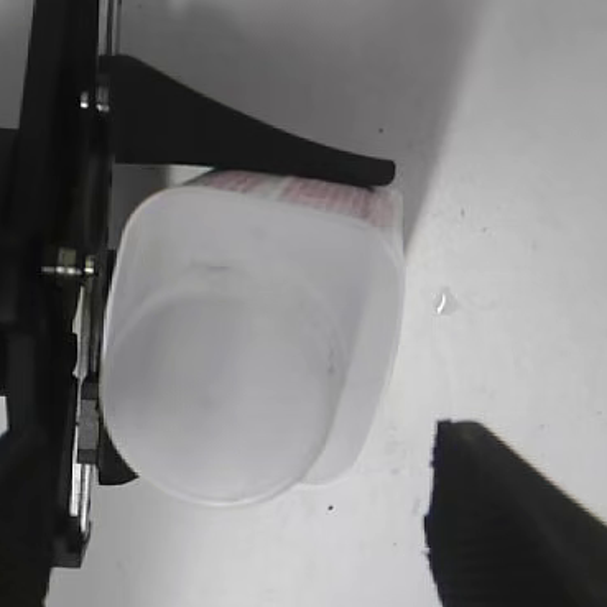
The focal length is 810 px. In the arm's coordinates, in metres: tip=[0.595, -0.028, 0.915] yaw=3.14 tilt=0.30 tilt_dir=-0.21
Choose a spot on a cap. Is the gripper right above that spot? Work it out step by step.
Cap: pixel (222, 384)
Going straight down, the gripper lands at: (260, 451)
Offset right in the picture ~ -0.006 m
Offset up in the picture ~ 0.010 m
Picture right, in the arm's axes = (cos(yaw), sin(yaw)) = (cos(3.14), sin(3.14)) = (-1.000, 0.002)
Picture up, in the arm's axes = (-sin(yaw), cos(yaw)) = (-0.002, -1.000)
Move = offset right * picture right + offset up * picture up = -0.006 * (-1.000, 0.002) + 0.010 * (-0.002, -1.000) = (0.006, -0.010) m
Target = tip + move = (0.595, -0.028) + (0.006, -0.010) = (0.601, -0.038) m
Length of the move = sqrt(0.006**2 + (-0.010)**2) = 0.012 m
Lined up (within 0.02 m)? 0.012 < 0.02, so yes
